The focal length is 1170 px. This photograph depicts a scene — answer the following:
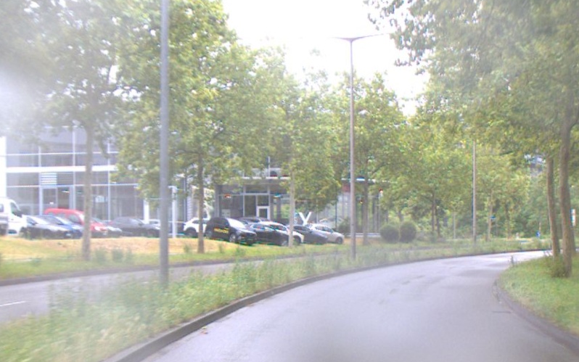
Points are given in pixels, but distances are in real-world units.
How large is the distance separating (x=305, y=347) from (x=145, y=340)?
8.87 feet

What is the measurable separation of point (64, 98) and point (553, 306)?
79.1ft

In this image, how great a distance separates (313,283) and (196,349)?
21801mm

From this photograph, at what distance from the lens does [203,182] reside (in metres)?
61.5

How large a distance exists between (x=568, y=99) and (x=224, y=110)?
82.9 feet

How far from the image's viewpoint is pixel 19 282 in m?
34.3

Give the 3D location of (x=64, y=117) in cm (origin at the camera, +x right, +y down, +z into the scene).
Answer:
(-866, -229, 4501)

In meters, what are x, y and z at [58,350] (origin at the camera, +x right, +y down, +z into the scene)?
(-2.20, 1.54, 11.08)

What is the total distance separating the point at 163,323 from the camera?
660 inches

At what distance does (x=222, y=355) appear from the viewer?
15.5 metres

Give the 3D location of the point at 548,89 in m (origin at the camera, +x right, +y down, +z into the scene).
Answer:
(8.98, -3.00, 40.90)

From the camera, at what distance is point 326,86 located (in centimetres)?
7572

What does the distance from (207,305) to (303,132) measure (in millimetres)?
52536

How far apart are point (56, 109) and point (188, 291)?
22150mm

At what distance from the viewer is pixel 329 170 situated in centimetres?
7492

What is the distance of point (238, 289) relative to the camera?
25.6m

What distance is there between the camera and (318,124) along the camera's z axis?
73562 millimetres

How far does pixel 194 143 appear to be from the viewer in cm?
5764
